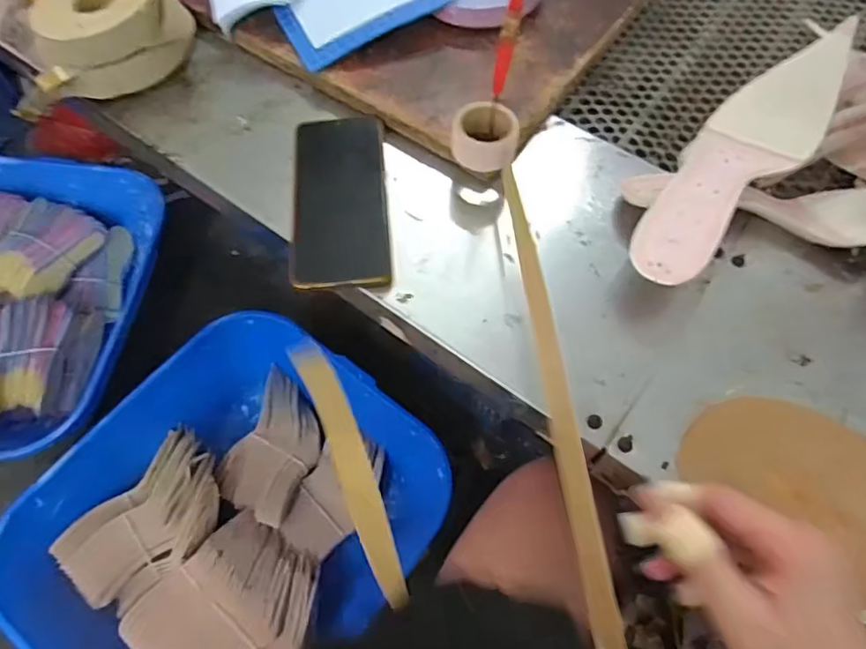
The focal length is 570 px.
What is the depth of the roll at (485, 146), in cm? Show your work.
Endpoints: (485, 101), (485, 174)
True size ≈ 5.7 cm
Apparent size = 174 - 101 = 73 px
Distance = focal length * true size / apparent size = 570 * 5.7 / 73 = 44.5 cm
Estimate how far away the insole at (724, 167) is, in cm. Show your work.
Endpoints: (850, 16), (850, 247)
True size ≈ 16.4 cm
Apparent size = 247 - 16 = 231 px
Distance = focal length * true size / apparent size = 570 * 16.4 / 231 = 40.5 cm
